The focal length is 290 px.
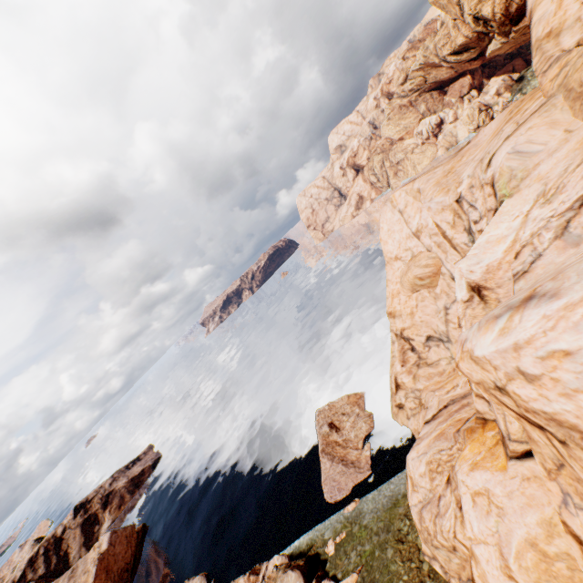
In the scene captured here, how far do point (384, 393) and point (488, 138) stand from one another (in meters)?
30.5

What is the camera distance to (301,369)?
205 ft

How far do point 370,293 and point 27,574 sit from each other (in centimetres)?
10481

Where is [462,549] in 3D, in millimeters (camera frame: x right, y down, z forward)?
(9229, 13954, 15750)

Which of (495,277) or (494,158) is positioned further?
(494,158)

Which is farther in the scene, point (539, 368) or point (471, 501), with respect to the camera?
point (471, 501)

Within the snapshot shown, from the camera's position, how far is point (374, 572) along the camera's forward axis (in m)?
21.8

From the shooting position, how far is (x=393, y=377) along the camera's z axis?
111ft

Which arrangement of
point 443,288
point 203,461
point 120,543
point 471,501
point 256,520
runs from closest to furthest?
point 471,501, point 443,288, point 256,520, point 120,543, point 203,461

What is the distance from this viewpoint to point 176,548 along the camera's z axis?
1849 inches

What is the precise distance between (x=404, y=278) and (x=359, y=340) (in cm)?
2513

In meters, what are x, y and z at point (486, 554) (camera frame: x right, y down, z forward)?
(9.03, 12.15, 13.48)

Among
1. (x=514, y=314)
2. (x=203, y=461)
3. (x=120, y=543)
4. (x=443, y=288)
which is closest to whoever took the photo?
(x=514, y=314)

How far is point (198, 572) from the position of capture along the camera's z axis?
3922cm

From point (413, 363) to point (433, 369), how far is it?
2378 mm

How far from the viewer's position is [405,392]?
108 feet

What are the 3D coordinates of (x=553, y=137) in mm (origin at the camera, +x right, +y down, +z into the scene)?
(12522, -7383, 13938)

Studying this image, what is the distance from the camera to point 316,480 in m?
36.2

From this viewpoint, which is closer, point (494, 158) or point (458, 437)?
point (494, 158)

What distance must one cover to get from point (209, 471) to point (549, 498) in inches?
2388

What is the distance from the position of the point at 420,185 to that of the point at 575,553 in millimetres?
23813

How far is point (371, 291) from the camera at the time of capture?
65812mm

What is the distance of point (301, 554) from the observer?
29.4 metres
